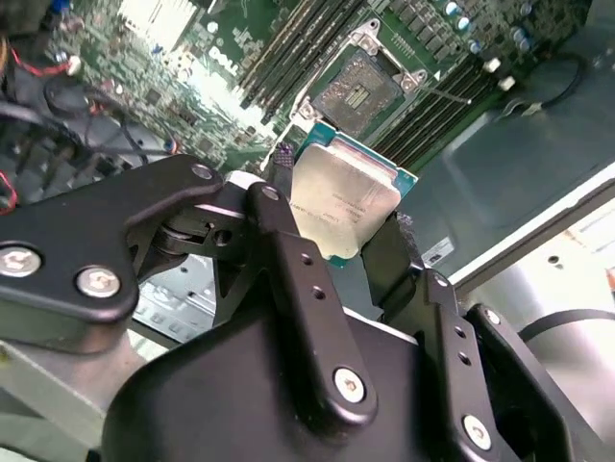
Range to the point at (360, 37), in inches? 11.5 in
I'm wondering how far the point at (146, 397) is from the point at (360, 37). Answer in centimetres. 30.2 cm
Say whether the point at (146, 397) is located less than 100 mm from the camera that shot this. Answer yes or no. yes
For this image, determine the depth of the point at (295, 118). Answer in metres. 0.324 m
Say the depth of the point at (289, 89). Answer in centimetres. 31.3 cm
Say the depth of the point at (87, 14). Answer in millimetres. 290 mm
